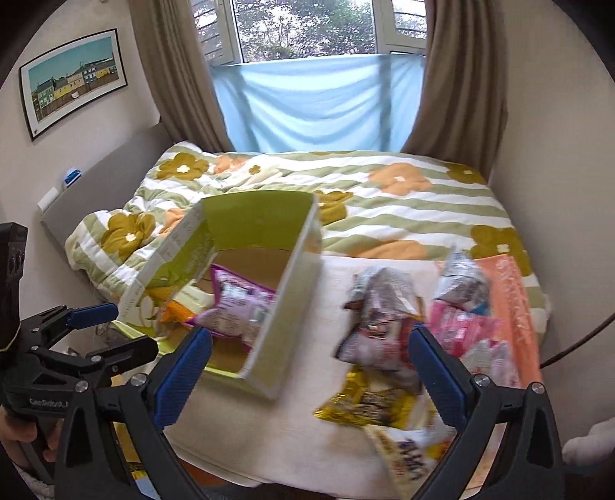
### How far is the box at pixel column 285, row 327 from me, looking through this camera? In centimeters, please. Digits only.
25.5

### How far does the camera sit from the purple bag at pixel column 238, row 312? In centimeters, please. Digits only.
26.8

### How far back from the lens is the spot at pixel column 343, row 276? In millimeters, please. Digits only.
391

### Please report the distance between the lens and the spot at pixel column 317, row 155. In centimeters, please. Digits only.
107.3

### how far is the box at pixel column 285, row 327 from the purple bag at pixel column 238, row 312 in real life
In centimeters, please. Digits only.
6.0

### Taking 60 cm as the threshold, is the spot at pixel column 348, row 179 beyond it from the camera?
Yes

